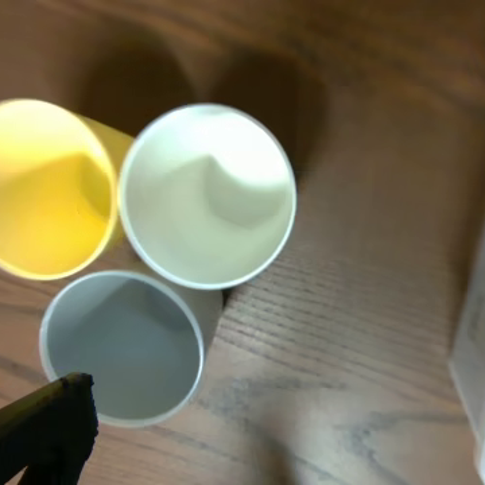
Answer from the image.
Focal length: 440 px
Sideways, where's the yellow bowl at column 35, row 155 compared to the fingertips? -> Probably 13.6 cm left.
How much more forward travel do the fingers need to be level with the yellow bowl at column 35, row 155? -> Close to 15.1 cm.
